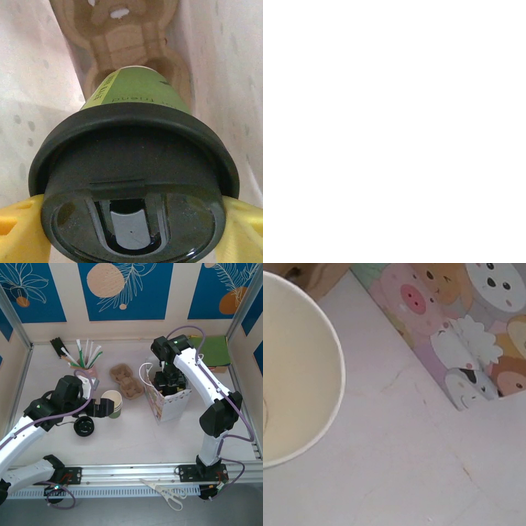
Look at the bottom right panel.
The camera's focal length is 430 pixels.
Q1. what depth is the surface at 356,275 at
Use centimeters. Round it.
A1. 39 cm.

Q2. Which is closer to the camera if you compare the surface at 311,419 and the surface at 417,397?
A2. The surface at 311,419.

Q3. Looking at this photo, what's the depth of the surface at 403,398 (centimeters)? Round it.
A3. 38 cm.

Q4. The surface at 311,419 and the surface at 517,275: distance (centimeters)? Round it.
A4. 15 cm.

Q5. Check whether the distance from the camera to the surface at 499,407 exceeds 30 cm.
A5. Yes.

